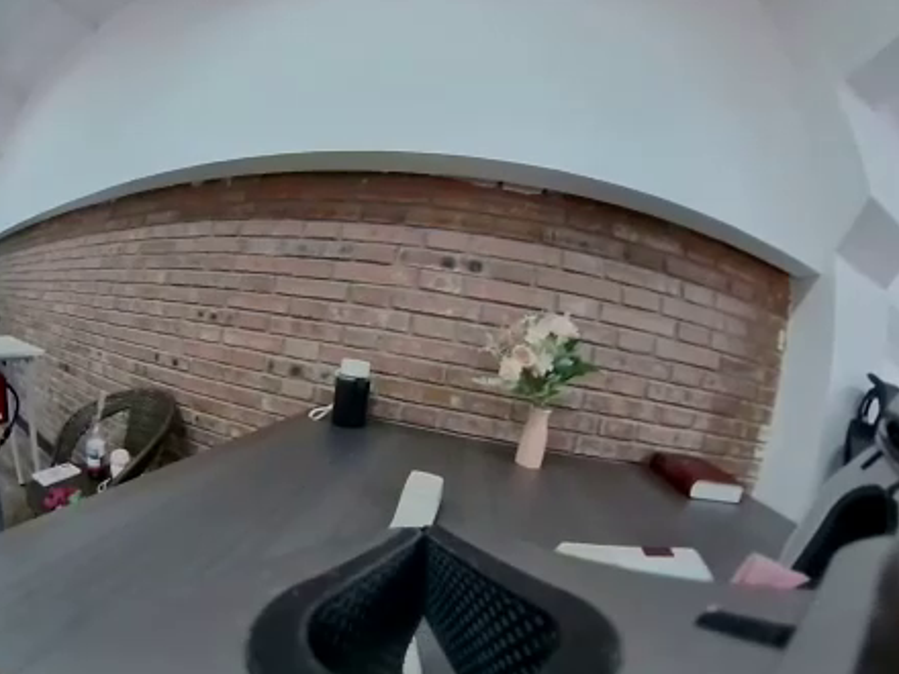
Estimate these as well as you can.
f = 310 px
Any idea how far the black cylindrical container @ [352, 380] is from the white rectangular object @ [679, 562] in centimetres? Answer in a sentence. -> I'd say 65 centimeters.
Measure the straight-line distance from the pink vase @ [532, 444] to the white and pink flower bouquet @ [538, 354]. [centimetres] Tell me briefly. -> approx 21 centimeters
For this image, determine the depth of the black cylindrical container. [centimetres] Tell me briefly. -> Depth: 69 centimeters.
